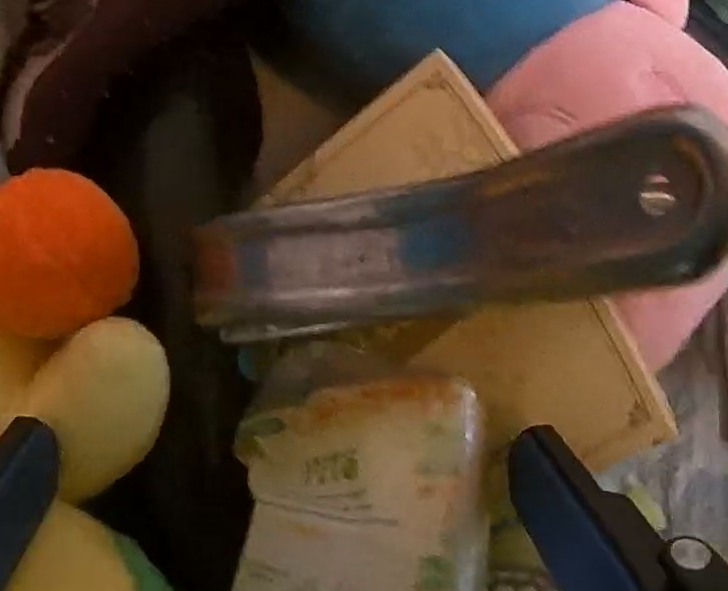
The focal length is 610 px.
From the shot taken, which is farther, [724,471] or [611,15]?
[724,471]

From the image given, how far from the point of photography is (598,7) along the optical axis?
0.137 m

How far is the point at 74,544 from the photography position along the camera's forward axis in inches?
3.62

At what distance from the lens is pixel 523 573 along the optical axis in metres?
0.112

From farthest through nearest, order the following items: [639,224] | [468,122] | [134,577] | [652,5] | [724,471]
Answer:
1. [724,471]
2. [652,5]
3. [468,122]
4. [134,577]
5. [639,224]

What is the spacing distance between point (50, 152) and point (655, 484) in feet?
0.641

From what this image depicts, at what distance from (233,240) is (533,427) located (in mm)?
65

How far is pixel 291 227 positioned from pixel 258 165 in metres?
0.067

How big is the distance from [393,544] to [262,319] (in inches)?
1.76

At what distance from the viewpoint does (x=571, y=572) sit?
0.088 meters

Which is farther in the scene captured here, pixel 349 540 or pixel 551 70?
pixel 551 70

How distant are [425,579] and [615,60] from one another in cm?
12.0

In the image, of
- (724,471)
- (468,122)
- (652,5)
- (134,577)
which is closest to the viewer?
(134,577)

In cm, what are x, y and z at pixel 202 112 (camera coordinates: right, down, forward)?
(-4.0, -4.6, 14.4)

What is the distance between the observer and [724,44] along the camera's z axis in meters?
0.221

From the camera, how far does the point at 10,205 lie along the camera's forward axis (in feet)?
0.312

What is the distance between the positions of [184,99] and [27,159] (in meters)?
0.043

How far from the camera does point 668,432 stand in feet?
0.349

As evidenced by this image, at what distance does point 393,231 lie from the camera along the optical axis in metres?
0.088

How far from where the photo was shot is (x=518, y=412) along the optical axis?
0.390 ft

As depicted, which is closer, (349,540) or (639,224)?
(639,224)

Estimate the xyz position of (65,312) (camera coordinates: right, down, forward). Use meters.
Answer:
(-0.053, 0.004, 0.099)

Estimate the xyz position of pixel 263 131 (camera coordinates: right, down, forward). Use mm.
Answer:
(-28, -46, 162)
